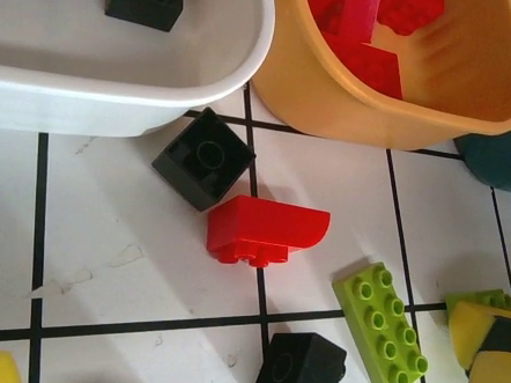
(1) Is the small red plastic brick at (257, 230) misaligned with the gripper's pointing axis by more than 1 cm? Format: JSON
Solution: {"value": true}
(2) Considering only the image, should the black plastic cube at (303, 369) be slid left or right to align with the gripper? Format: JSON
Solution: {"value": "left"}
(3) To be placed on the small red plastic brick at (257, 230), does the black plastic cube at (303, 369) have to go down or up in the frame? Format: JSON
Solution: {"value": "up"}
